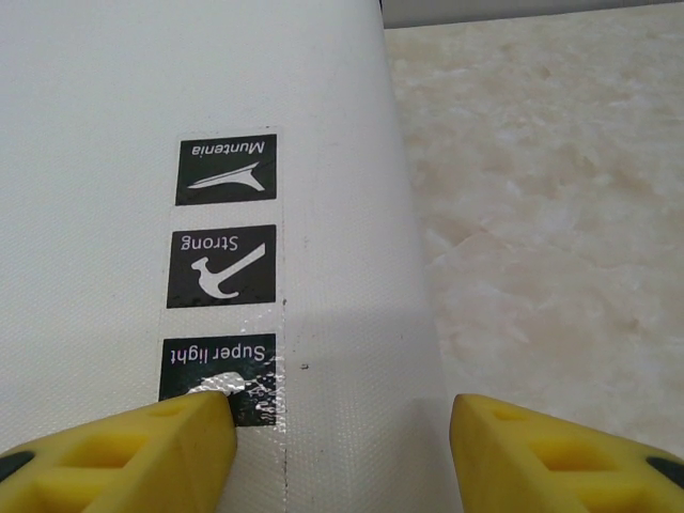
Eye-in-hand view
**Question:** Quick one: the point at x=445, y=311 or the point at x=92, y=103, which is farther out from the camera?
**Answer:** The point at x=445, y=311

**Question:** What distance separates the shell @ x=119, y=97 from the black logo stickers @ x=223, y=267 in centimeters? Roughly is fine. Say it as you would aloud.
**Answer:** Eight centimetres

**Question:** Would you say the shell @ x=119, y=97 or the black logo stickers @ x=223, y=267 is farther from the camera?
**Answer:** The shell

**Question:** Looking at this photo, what's the depth of the point at x=451, y=24 in centimeters? Roughly is fine. Say it as you would aloud.
**Answer:** Forty-four centimetres

